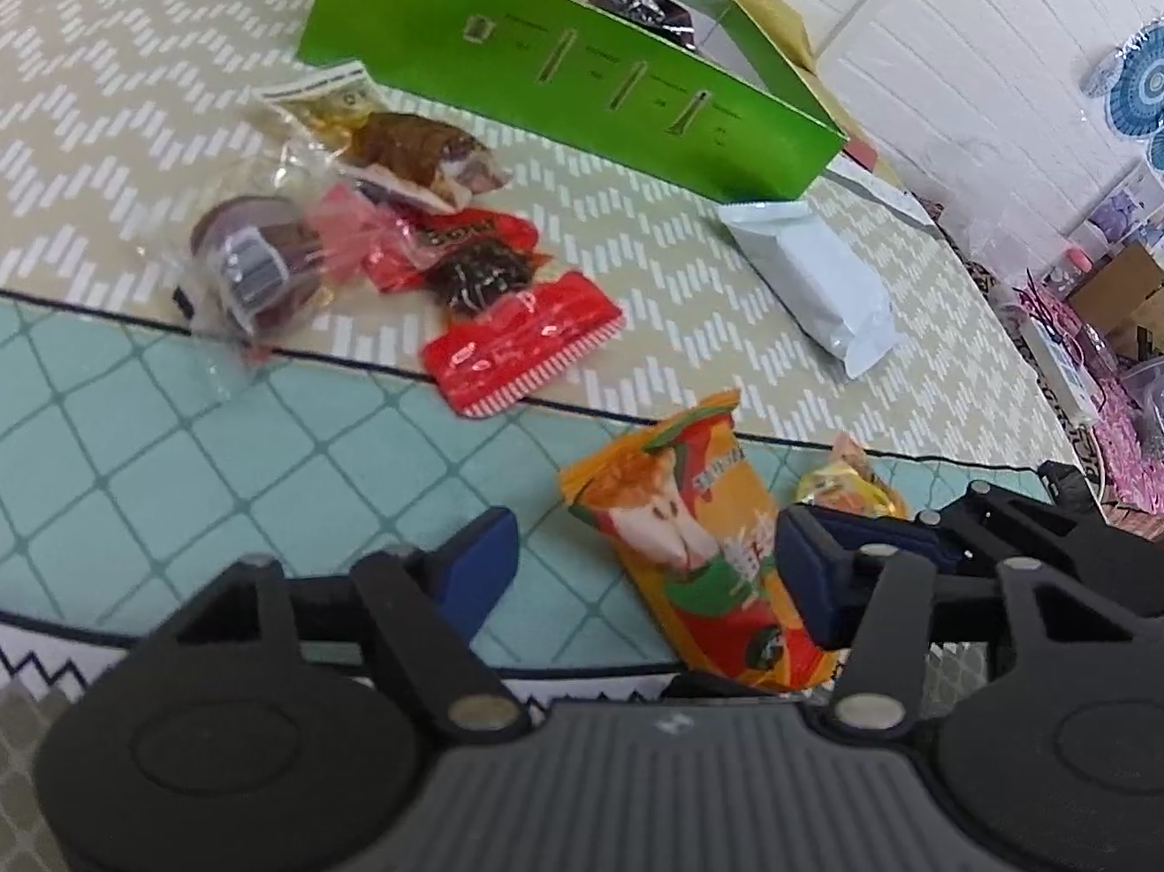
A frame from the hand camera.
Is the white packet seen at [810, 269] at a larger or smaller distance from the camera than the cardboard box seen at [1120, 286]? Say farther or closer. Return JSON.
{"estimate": "closer"}

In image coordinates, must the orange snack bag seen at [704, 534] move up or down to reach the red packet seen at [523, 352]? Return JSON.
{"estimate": "up"}

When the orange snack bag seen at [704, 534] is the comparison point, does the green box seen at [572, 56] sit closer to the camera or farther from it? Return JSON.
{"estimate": "farther"}

